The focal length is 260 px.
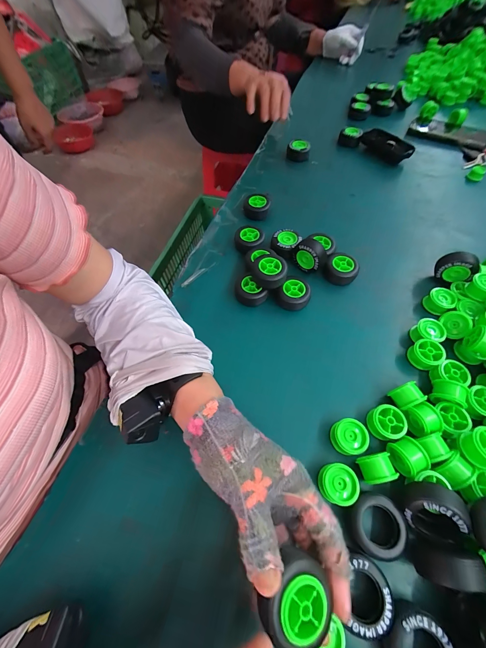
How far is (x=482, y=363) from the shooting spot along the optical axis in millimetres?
316

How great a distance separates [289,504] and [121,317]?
24.3cm

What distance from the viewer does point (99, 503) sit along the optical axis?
0.836 ft

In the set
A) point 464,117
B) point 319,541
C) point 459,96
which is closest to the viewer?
point 319,541

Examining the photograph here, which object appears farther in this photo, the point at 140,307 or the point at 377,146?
the point at 377,146

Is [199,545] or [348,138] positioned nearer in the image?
[199,545]

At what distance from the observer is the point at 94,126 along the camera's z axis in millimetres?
2157

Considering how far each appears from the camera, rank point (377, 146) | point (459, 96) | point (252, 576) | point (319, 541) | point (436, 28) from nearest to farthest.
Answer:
point (252, 576) → point (319, 541) → point (377, 146) → point (459, 96) → point (436, 28)

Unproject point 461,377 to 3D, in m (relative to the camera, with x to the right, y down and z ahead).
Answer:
(0.251, 0.061, 0.297)

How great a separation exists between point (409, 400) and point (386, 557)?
0.462ft

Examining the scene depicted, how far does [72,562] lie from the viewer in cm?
23.5

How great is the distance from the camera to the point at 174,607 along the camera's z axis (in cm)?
22.5

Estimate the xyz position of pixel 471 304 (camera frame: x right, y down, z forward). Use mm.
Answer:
(302, -26, 342)

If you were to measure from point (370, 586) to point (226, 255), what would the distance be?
414 millimetres

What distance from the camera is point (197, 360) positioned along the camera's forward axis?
10.10 inches

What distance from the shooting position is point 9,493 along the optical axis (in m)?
0.237

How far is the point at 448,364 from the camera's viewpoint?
302mm

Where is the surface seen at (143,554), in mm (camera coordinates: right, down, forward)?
(-93, 214, 240)

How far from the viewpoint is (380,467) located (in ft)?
0.791

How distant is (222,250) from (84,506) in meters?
0.367

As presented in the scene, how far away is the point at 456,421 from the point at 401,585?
159mm

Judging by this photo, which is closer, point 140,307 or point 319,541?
point 319,541

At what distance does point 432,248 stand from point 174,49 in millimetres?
967
